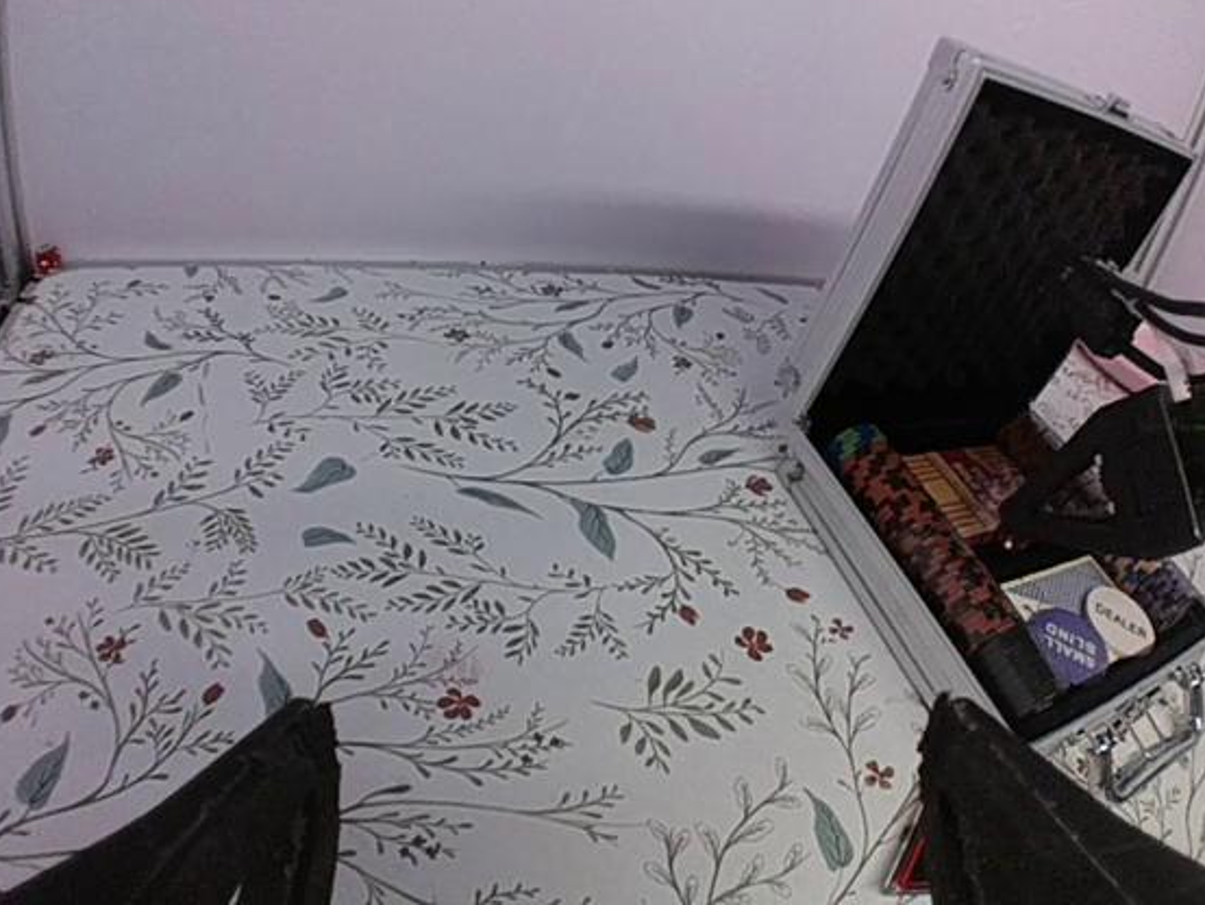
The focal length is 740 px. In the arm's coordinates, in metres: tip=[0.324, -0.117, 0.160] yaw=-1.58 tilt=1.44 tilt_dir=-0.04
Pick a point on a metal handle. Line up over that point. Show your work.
Metal handle: at (1125, 779)
Where the gripper would land: below the image
Offset right in the image ≈ 0.265 m
Offset up in the image ≈ 0.057 m
Image right, in the arm's axes = (cos(yaw), sin(yaw)) = (cos(-1.58), sin(-1.58)) = (-0.009, -1.000)
Image up, in the arm's axes = (-sin(yaw), cos(yaw)) = (1.000, -0.009)
Move = offset right × image right + offset up × image up = 0.265 × (-0.009, -1.000) + 0.057 × (1.000, -0.009) = (0.055, -0.266) m
Target = tip + move = (0.324, -0.117) + (0.055, -0.266) = (0.379, -0.383) m
Distance to move = √(0.055² + (-0.266)²) = 0.272 m
Lined up already (within 0.02 m)? 0.272 ≥ 0.02, so no
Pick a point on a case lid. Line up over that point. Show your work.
Case lid: at (1019, 175)
Where the gripper would land: below the image
Offset right in the image ≈ 0.185 m
Offset up in the image ≈ 0.266 m
Image right, in the arm's axes = (cos(yaw), sin(yaw)) = (cos(-1.58), sin(-1.58)) = (-0.009, -1.000)
Image up, in the arm's axes = (-sin(yaw), cos(yaw)) = (1.000, -0.009)
Move = offset right × image right + offset up × image up = 0.185 × (-0.009, -1.000) + 0.266 × (1.000, -0.009) = (0.264, -0.187) m
Target = tip + move = (0.324, -0.117) + (0.264, -0.187) = (0.588, -0.304) m
Distance to move = √(0.264² + (-0.187)²) = 0.324 m
Lined up already (within 0.02 m)? 0.324 ≥ 0.02, so no
